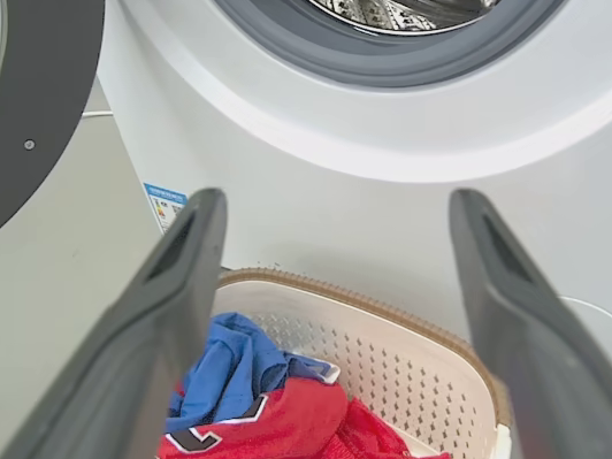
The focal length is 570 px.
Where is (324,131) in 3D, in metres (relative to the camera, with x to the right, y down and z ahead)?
(0.016, -0.089, 0.514)

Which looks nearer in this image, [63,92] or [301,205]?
[63,92]

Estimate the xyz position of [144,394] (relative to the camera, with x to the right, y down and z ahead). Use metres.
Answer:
(-0.022, 0.022, 0.080)

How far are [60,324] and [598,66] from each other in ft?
2.241

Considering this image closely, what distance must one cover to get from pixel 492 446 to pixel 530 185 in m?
0.188

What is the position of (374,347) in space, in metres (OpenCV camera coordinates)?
(0.061, 0.106, 0.526)

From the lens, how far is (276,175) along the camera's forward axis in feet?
1.837

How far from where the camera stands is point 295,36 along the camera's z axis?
1.551 feet

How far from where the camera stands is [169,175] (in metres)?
0.654

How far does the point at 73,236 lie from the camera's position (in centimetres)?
89.0

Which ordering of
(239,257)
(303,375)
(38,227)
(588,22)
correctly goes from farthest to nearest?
1. (38,227)
2. (239,257)
3. (303,375)
4. (588,22)

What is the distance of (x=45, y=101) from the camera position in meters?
0.482

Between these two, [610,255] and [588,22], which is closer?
[588,22]

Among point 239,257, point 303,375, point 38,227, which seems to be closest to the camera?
point 303,375

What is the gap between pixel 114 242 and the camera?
859 millimetres

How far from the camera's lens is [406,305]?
597 millimetres

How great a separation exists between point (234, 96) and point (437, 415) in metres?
0.347

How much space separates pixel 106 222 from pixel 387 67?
602 mm

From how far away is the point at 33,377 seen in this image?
0.697m

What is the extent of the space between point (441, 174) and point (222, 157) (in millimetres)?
233

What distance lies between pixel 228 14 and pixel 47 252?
21.45 inches

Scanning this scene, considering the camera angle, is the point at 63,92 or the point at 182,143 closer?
the point at 63,92

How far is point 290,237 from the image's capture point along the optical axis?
2.030ft
